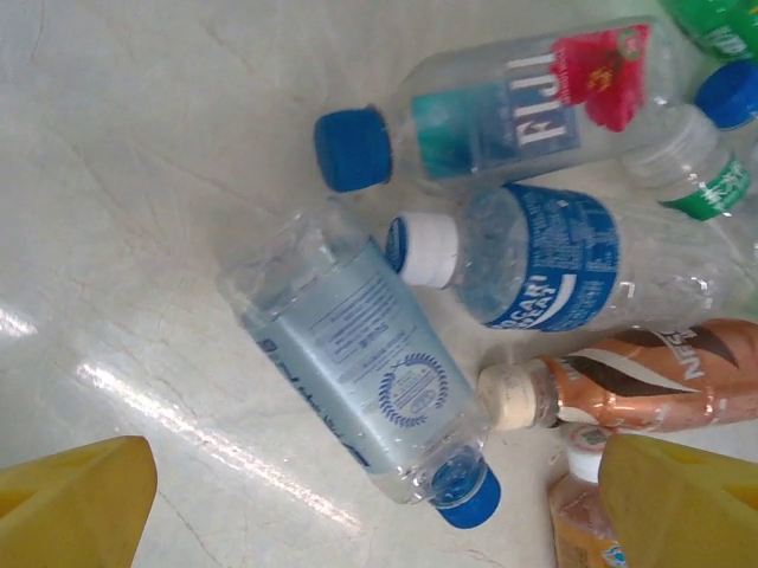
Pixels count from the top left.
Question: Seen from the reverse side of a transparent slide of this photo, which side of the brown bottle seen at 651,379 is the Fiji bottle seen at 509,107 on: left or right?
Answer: right

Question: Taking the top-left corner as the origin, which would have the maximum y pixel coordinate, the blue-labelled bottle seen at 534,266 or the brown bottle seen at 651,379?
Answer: the brown bottle

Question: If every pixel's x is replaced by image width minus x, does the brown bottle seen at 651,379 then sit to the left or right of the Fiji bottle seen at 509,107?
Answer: left

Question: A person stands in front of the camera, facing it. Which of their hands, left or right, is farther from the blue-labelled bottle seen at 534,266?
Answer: right

